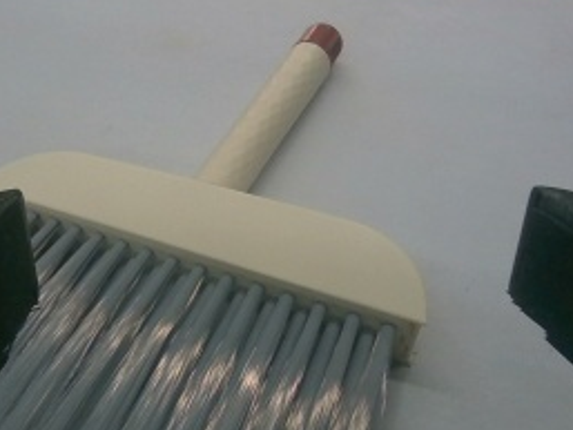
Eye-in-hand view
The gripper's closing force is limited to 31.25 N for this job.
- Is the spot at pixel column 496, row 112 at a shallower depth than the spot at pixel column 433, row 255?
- no
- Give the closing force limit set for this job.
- The closing force limit is 31.25 N.
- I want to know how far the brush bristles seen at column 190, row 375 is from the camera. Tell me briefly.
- Maybe 13.6 cm.
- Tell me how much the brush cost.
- I can't tell the brush's price from a photo.
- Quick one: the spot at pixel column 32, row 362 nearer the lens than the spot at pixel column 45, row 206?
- yes
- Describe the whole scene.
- A cream-coloured brush with grey bristles lies on a plain, pale grey surface, its short handle pointing up and to the right and ending in a reddish-brown tip. Dark gripper fingers show at the left and right edges of the view.
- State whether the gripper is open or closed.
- Open.
